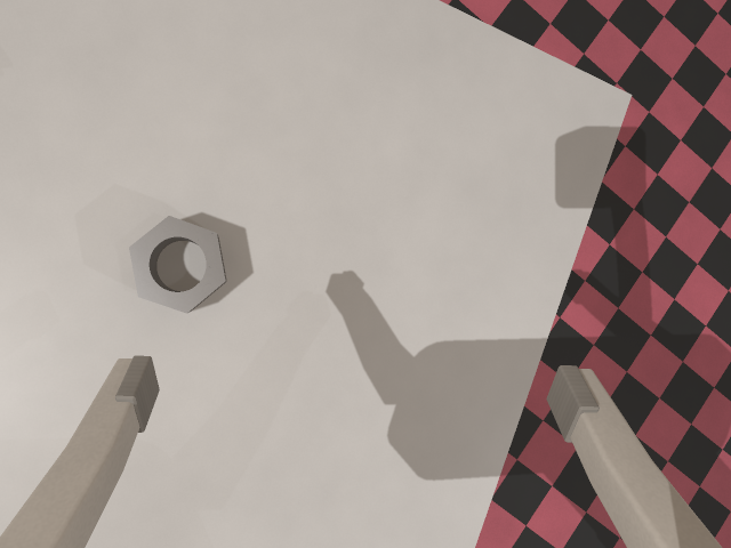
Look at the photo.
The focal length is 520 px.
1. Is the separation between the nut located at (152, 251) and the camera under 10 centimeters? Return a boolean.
false
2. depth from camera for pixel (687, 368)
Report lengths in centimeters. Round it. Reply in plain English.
As far as I can tell, pixel (687, 368) is 31 centimeters from the camera.
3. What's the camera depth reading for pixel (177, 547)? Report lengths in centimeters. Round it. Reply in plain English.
The distance from the camera to pixel (177, 547) is 24 centimeters.
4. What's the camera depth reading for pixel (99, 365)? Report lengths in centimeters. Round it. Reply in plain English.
The camera sees pixel (99, 365) at a depth of 23 centimeters.
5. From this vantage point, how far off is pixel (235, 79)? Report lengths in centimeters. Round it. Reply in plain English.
From the viewpoint of this photo, pixel (235, 79) is 25 centimeters away.
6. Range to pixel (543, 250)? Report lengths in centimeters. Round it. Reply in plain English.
The camera sees pixel (543, 250) at a depth of 29 centimeters.
